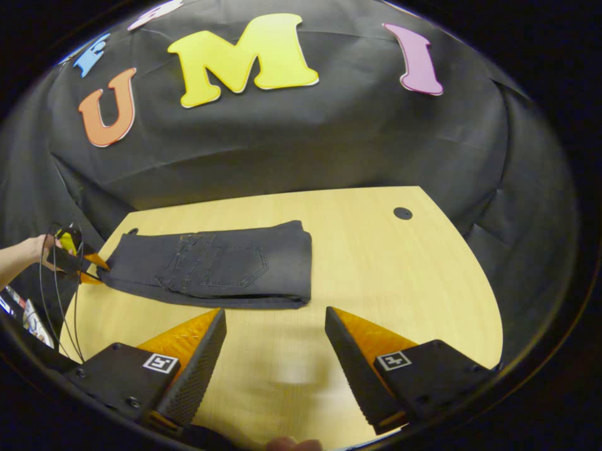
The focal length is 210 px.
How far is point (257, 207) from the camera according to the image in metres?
0.64

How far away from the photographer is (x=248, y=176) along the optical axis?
24.86 inches

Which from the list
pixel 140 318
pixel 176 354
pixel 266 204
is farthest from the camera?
pixel 266 204

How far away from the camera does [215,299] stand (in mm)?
344

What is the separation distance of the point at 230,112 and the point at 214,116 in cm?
5.2

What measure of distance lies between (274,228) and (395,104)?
1.698ft

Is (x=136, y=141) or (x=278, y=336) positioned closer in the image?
(x=278, y=336)

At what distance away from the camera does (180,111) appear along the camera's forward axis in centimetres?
44.2

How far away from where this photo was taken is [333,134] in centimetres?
51.4

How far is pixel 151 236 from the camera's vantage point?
20.23 inches

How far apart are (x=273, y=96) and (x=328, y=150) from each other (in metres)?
0.24

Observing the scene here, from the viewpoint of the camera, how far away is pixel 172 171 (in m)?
0.60

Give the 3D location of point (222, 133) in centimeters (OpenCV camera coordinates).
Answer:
(-22.5, -31.6, 51.1)

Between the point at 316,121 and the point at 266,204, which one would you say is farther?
the point at 266,204

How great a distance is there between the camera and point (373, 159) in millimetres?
569

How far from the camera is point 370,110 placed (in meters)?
0.45

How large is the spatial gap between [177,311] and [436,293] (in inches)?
21.28

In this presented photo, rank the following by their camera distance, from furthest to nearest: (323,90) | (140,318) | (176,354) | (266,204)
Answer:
(266,204)
(323,90)
(140,318)
(176,354)

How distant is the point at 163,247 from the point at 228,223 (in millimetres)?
217

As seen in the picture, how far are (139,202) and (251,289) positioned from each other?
2.450 feet

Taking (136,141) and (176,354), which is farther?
(136,141)

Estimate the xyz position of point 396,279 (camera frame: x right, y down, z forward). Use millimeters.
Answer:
(203, 125, 374)

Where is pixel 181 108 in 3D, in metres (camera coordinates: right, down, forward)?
(-0.347, -0.417, 0.436)
